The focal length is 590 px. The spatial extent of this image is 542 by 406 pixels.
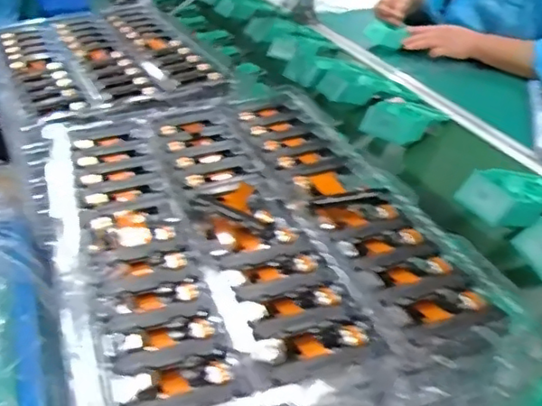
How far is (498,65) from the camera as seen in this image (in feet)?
4.260

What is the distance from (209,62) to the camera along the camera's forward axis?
747mm

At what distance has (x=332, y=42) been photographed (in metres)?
1.435

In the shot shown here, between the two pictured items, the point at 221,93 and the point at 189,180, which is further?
the point at 221,93

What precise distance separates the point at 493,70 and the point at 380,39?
262 millimetres

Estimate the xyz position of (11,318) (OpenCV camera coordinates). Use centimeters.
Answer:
(-24.7, 10.9, 55.1)

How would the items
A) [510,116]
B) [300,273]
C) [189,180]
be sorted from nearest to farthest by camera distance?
1. [300,273]
2. [189,180]
3. [510,116]

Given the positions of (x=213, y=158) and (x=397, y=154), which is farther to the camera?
(x=397, y=154)

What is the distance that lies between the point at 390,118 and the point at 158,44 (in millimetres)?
433

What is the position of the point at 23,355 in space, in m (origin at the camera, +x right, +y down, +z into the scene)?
(-0.223, 0.135, 0.526)

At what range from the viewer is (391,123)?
1022mm

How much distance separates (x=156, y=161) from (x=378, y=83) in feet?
2.447

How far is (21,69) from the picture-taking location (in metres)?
0.726

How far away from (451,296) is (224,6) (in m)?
1.379

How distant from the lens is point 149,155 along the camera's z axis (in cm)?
54.2

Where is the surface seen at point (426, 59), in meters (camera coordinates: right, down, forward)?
(0.357, -0.337, 1.380)

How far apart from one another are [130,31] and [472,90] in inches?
31.25

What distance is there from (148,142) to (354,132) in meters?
0.558

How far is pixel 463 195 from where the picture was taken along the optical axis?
0.831 meters

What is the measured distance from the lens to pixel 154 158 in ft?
1.762

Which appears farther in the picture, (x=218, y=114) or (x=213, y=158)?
(x=218, y=114)

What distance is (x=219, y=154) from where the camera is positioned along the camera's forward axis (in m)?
0.545

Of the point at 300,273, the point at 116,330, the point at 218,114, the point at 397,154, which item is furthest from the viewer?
the point at 397,154
